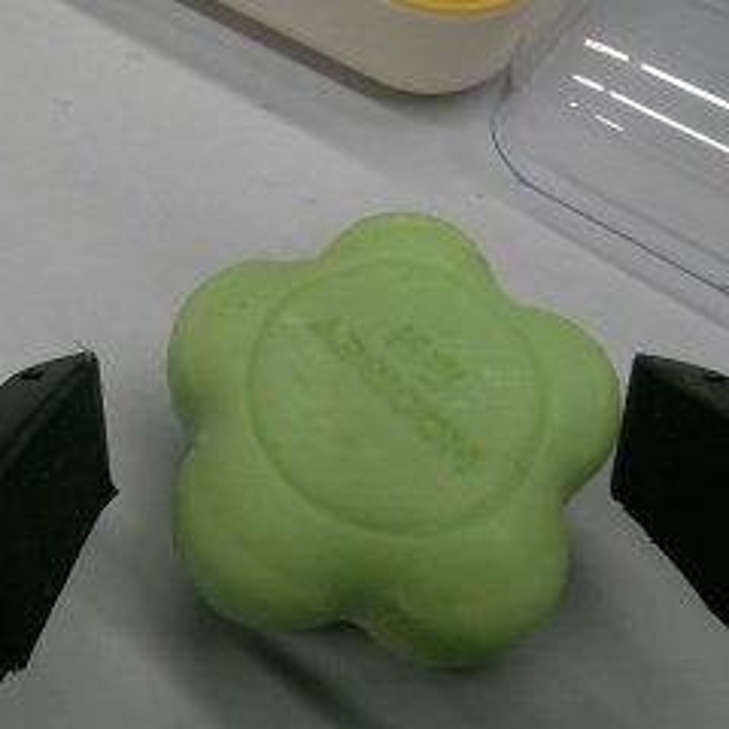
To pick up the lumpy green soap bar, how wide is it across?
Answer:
Around 5.7 cm.
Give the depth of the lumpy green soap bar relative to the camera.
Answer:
Around 8.3 cm.
